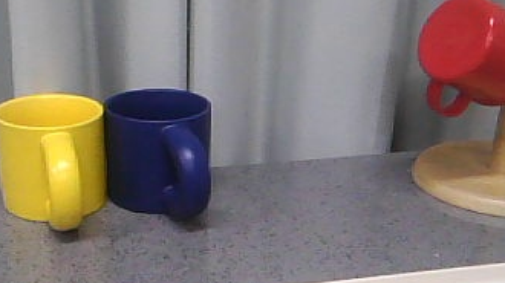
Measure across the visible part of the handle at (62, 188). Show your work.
Real size ≈ 7.4 cm
Endpoints: (58, 131), (66, 229)
Apparent size = √((66 − 58)² + (229 − 131)²) = 98 px
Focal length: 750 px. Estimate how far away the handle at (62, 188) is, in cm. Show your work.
Depth = focal length × real size ÷ apparent size = 750 × 7.4 ÷ 98 = 56.6 cm
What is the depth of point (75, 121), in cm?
63.0
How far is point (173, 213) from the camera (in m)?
0.596
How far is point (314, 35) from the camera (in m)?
0.666
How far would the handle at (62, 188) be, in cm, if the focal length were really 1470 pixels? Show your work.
Depth = focal length × real size ÷ apparent size = 1470 × 7.4 ÷ 98 = 111.0 cm
